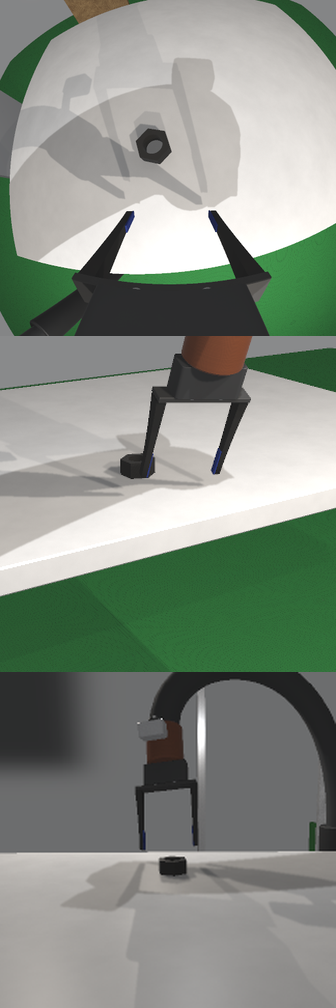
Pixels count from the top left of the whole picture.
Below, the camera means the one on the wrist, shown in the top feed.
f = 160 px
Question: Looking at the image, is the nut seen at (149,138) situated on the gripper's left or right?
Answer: left

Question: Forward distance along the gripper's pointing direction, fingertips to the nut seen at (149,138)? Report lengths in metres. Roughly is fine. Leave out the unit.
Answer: 0.05

